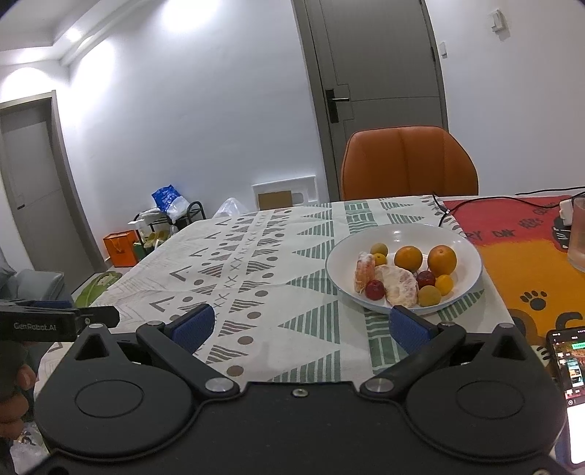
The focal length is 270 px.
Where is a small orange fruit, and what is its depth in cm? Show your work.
Location: (409, 256)
Edge pixels: (404, 269), (413, 246)
Apparent span = √((413 - 404)² + (269 - 246)²) = 25 px
Physical span ≈ 3.2 cm
Depth = focal length × physical span / apparent span = 270 × 3.2 / 25 = 34.6 cm
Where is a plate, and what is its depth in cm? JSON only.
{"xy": [423, 236], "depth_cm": 39.2}
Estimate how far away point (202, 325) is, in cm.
11.7
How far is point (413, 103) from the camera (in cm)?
152.4
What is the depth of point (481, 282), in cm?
29.3
